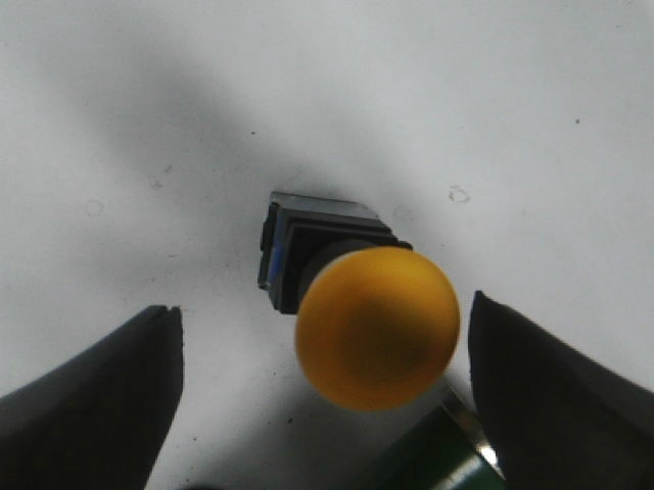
- Please work out how wide the yellow button is.
- 37 millimetres
- how far away is the yellow button from the camera in this shot
- 108 millimetres
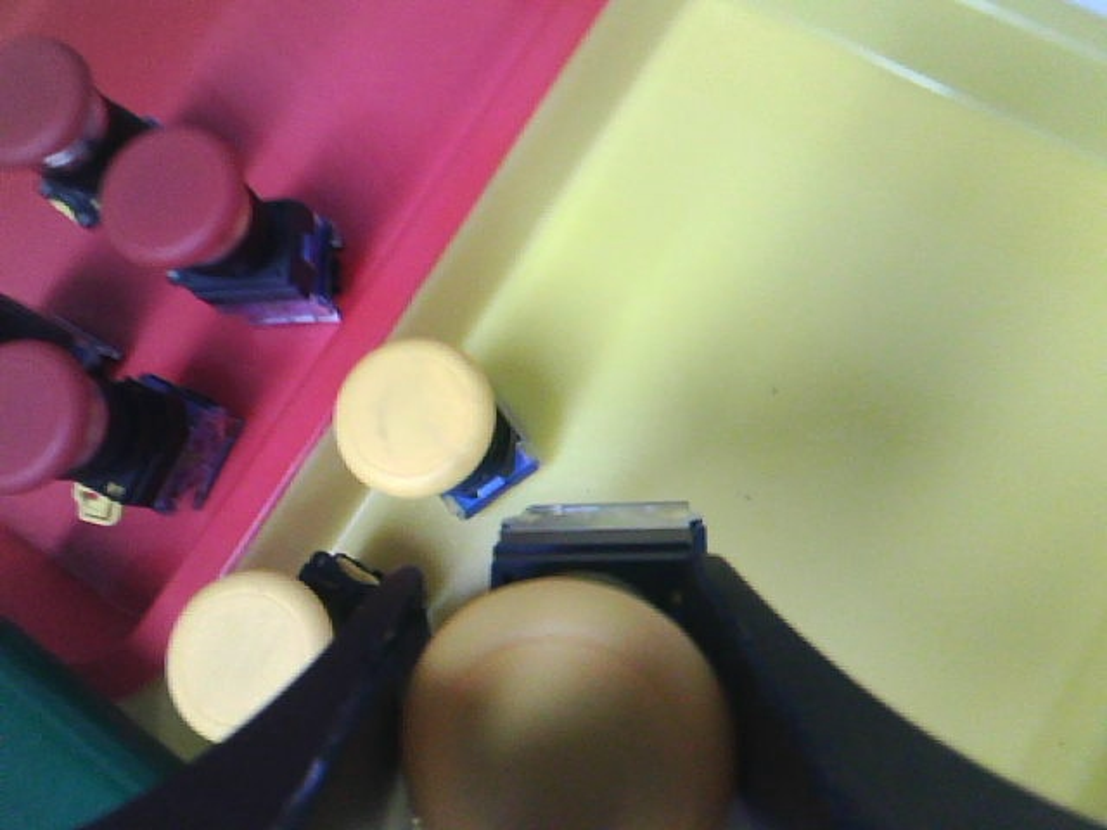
- how far away is the red plastic tray at <374, 111> from the camera in this shot
- 296 millimetres
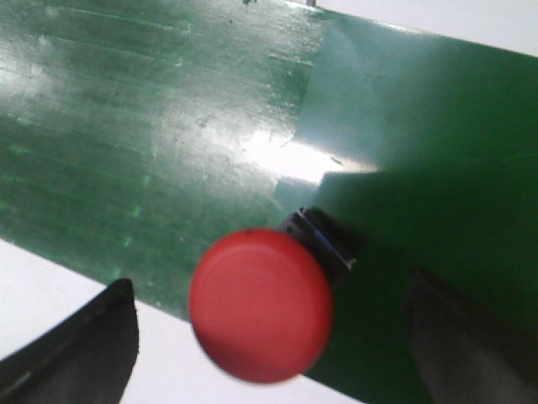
- how far away is the red button from the camera in this shot
- 102 millimetres
